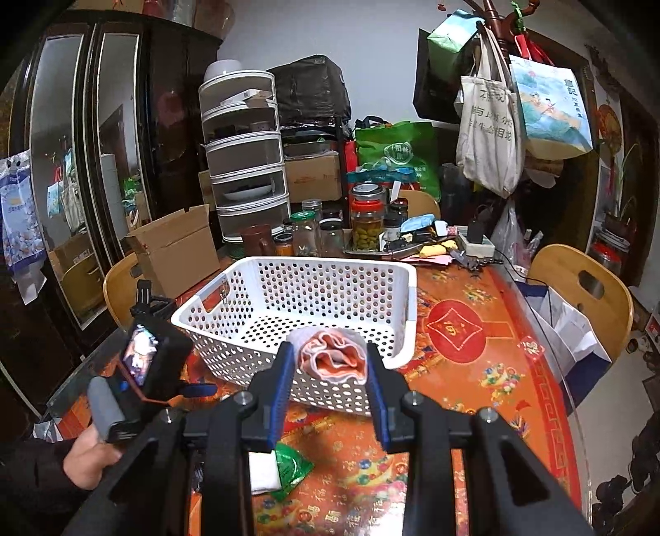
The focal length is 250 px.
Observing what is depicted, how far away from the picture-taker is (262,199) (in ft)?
2.294

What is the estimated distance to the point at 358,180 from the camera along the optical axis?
3.584 feet

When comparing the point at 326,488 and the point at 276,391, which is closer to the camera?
the point at 276,391

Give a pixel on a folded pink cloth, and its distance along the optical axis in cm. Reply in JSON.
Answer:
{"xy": [334, 356], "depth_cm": 11.5}

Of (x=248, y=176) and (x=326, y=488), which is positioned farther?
(x=248, y=176)

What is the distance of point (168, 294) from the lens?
56.3cm

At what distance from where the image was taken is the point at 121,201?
109.9cm

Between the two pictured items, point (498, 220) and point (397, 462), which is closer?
point (397, 462)

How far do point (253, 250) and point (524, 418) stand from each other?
680 millimetres

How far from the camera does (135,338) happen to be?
0.610 feet

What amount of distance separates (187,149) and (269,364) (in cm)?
133.0

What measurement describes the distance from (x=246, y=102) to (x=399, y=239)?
1.859 feet

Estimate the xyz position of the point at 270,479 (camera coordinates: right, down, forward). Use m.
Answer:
(-0.056, 0.195, 0.192)

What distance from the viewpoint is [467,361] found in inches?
13.32

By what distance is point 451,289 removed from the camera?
1.691 ft

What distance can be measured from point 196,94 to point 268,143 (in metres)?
0.923

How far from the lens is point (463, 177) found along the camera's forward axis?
3.209 ft

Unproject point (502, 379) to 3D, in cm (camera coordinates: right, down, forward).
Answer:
(26.4, 14.3, 29.3)
